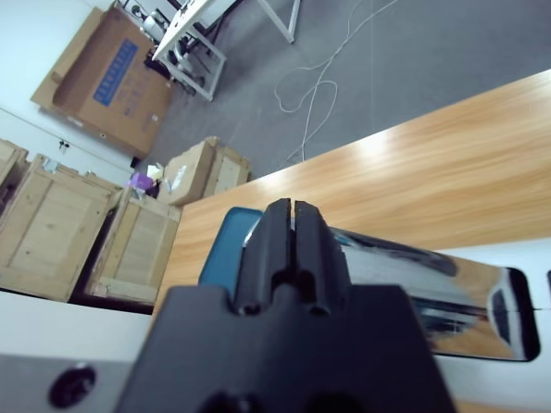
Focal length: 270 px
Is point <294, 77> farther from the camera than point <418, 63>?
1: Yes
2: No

1

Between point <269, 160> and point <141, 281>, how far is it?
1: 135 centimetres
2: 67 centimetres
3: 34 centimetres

1

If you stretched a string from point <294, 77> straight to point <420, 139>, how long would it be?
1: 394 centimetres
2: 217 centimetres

2

